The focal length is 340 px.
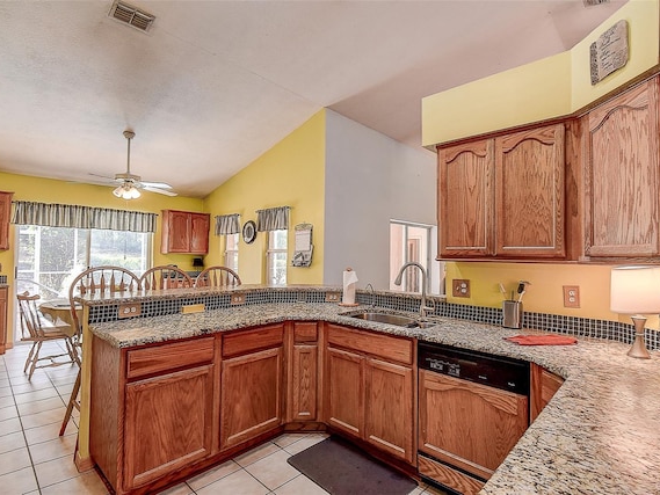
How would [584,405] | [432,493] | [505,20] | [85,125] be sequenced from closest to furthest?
[584,405]
[432,493]
[505,20]
[85,125]

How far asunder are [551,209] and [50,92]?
176 inches

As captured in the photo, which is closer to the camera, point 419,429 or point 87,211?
point 419,429

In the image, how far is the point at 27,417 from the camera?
9.32 ft

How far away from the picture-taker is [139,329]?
204cm

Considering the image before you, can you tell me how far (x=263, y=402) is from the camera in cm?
240

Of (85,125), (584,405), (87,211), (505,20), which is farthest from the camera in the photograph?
(87,211)

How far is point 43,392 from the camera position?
3379 millimetres

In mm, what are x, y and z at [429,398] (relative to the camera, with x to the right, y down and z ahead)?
(578, 871, 1961)

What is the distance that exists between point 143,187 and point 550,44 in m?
4.64

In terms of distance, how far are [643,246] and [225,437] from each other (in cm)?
248

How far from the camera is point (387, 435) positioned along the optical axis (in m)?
2.14

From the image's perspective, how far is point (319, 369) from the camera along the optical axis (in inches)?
99.6

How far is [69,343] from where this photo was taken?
3.95 meters

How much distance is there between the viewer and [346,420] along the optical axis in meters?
2.38

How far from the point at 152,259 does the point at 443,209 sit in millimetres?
5681

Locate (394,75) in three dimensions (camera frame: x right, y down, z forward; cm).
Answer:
(71, -186, 370)

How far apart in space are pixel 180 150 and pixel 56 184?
2.16 meters

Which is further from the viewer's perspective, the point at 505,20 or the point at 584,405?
the point at 505,20

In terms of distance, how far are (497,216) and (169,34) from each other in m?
3.03

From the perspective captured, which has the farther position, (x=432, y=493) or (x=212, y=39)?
(x=212, y=39)

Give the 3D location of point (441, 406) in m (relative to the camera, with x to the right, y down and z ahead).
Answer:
(0.63, 0.90, 1.91)

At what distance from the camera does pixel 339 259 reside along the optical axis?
442 centimetres
